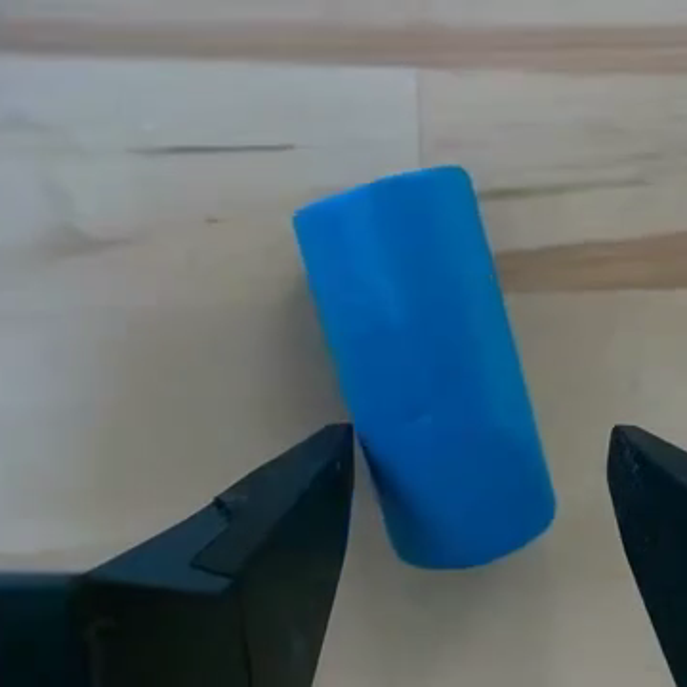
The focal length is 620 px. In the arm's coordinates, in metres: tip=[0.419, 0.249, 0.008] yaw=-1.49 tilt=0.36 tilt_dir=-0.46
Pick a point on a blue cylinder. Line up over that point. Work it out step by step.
Blue cylinder: at (422, 363)
Spot straight below the gripper: (492, 457)
Offset right in the picture ≈ -0.015 m
Offset up in the picture ≈ 0.017 m
Picture right, in the arm's axes = (cos(yaw), sin(yaw)) = (cos(-1.49), sin(-1.49)) = (0.081, -0.997)
Picture up, in the arm's axes = (-sin(yaw), cos(yaw)) = (0.997, 0.081)
Move = offset right * picture right + offset up * picture up = -0.015 * (0.081, -0.997) + 0.017 * (0.997, 0.081) = (0.016, 0.016) m
Goal = tip + move = (0.419, 0.249) + (0.016, 0.016) = (0.435, 0.265) m
Length of the move = sqrt(0.016^2 + 0.016^2) = 0.023 m
Lined up before the move (within 0.02 m)? 0.023 >= 0.02, so no
